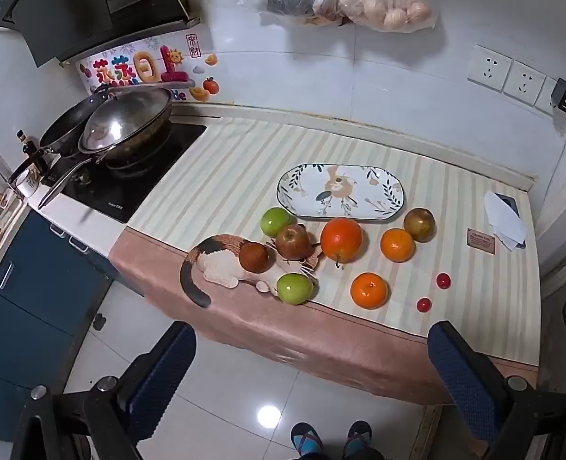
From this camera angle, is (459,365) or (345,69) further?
(345,69)

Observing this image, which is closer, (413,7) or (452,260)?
(413,7)

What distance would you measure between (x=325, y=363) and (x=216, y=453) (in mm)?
914

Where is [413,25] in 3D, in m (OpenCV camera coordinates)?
(0.228, -0.384, 0.382)

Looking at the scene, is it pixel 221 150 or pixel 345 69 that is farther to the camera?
pixel 221 150

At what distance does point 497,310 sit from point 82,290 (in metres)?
1.70

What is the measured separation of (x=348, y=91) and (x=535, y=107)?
46.8 cm

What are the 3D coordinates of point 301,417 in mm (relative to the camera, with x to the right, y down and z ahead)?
(58, 771, 987)

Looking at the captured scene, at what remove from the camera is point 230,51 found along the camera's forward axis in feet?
2.17

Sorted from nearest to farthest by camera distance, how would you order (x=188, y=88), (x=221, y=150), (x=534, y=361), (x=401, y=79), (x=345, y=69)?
(x=534, y=361), (x=401, y=79), (x=345, y=69), (x=221, y=150), (x=188, y=88)

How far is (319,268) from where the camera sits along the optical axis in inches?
20.54

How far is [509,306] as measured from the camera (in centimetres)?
41.5

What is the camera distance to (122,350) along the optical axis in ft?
3.99

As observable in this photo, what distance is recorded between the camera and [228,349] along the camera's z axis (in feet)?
3.88

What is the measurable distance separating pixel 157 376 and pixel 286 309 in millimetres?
413

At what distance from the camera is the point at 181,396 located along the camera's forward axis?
107.0cm

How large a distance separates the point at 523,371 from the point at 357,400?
81.4 centimetres

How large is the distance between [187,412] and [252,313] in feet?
3.06

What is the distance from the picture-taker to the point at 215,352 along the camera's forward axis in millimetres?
1178

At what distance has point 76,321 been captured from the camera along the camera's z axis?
1189 millimetres

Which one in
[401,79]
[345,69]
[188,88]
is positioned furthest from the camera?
[188,88]

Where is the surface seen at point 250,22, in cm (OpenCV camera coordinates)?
(-9.4, -51.6, 56.7)

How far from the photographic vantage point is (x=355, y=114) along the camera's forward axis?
688 millimetres
